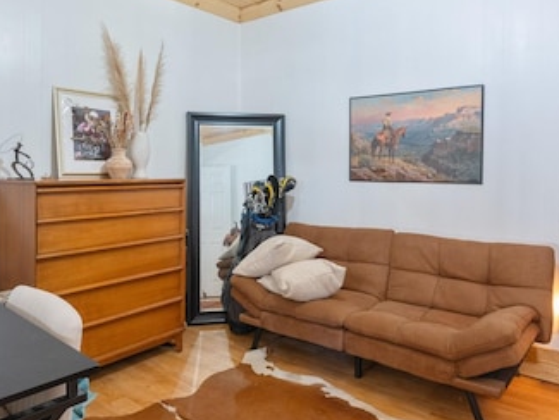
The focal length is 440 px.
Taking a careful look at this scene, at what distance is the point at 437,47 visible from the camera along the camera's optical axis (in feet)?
9.84

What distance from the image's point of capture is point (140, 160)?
3.08m

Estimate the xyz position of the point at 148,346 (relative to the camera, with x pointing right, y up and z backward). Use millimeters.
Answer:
(-854, -882, -2910)

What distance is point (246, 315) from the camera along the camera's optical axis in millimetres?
3118

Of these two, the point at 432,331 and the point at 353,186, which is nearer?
the point at 432,331

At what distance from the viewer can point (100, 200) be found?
102 inches

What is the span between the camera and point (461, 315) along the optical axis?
2.69 m

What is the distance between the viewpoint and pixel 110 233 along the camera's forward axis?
8.69ft

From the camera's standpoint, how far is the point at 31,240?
7.57 ft

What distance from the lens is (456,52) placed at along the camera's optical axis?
2928 mm

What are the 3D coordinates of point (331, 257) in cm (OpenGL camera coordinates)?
(38, -34, -332)

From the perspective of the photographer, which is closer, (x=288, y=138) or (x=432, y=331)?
(x=432, y=331)

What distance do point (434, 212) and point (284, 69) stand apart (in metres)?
1.75

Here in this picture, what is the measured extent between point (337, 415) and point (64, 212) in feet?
5.94

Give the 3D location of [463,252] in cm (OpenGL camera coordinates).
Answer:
(115, -26, -284)

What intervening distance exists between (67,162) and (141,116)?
2.16 ft

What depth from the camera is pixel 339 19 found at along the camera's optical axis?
11.3 ft

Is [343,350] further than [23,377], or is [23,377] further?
[343,350]

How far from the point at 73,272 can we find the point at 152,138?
1.37 meters

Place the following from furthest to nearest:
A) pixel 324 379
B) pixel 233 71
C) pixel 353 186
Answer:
pixel 233 71 > pixel 353 186 > pixel 324 379

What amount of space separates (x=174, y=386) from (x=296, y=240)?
1.22 m

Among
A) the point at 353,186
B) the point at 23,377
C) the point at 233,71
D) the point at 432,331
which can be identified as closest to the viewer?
the point at 23,377

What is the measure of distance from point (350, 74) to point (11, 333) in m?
2.86
